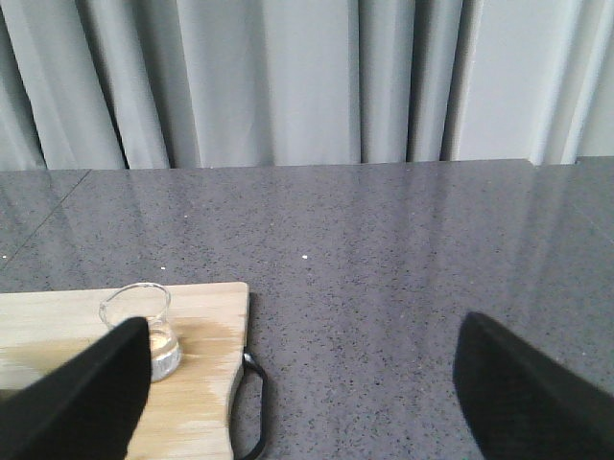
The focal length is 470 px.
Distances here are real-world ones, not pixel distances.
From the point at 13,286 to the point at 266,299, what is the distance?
26.4cm

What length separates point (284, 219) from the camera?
1.939 feet

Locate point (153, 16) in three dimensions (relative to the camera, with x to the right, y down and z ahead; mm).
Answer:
(-210, -273, 635)

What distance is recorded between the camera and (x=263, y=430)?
0.33m

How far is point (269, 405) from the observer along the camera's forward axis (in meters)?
0.35

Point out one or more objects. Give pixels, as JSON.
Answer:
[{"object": "beaker", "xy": [165, 353]}]

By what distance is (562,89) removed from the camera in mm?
663

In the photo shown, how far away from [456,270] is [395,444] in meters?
0.21

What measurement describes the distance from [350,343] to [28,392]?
347 millimetres

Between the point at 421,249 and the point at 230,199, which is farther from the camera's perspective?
the point at 230,199

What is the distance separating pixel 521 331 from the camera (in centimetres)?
41.6

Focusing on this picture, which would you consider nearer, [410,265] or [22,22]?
[410,265]

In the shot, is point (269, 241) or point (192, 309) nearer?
point (192, 309)

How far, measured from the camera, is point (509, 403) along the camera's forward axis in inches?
3.63

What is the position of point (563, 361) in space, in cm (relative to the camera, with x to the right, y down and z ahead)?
(20.6, 11.5, 38.6)

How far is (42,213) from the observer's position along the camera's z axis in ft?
2.02

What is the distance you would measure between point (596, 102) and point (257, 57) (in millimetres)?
485

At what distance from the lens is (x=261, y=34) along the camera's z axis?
0.65 metres
